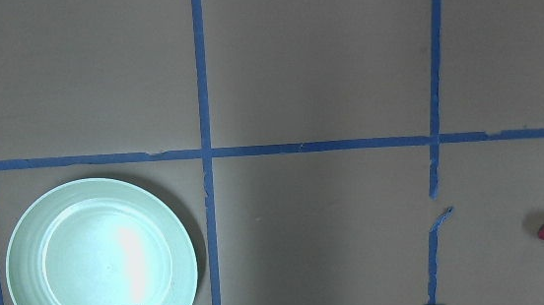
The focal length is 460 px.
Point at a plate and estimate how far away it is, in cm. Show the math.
Position in the image: (98, 247)
Opposite edges: (7, 277), (194, 257)
Apparent size = √((194 − 7)² + (277 − 257)²) = 188 px
Physical size ≈ 19.6 cm
Depth = focal length × physical size / apparent size = 460 × 19.6 / 188 = 48.0 cm
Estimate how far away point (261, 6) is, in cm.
45.8
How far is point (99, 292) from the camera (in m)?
0.50
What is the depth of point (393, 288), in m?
0.51
